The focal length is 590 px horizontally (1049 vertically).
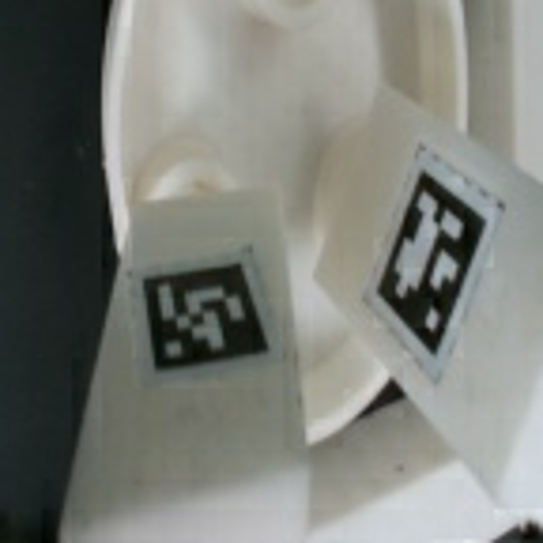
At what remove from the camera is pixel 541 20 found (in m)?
0.176

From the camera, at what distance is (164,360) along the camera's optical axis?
100mm

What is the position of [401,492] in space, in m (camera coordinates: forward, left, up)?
(0.186, -0.040, -0.038)

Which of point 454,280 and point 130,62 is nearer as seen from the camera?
point 454,280

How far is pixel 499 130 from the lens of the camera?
0.184 meters

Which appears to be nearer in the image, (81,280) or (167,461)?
(167,461)

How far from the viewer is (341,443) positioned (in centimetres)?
20.4

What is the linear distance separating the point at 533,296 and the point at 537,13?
73 millimetres

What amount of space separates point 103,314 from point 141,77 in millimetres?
46

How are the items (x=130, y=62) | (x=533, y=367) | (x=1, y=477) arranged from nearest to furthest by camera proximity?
(x=533, y=367)
(x=130, y=62)
(x=1, y=477)

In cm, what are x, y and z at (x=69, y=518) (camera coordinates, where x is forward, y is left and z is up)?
(7.8, 2.7, -1.9)

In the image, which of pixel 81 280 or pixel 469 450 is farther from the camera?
pixel 81 280

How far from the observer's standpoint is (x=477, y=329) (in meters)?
0.129

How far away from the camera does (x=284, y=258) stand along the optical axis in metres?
0.122

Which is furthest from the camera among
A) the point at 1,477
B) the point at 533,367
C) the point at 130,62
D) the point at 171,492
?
the point at 1,477

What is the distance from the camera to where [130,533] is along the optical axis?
0.080m

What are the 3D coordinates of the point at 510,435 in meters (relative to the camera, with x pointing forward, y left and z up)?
(0.118, -0.046, -0.018)

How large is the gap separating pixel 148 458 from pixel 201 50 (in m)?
0.099

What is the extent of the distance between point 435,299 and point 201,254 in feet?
0.178

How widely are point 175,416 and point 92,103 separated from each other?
98 mm

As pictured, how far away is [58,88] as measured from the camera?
0.168m

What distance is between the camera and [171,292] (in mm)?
113
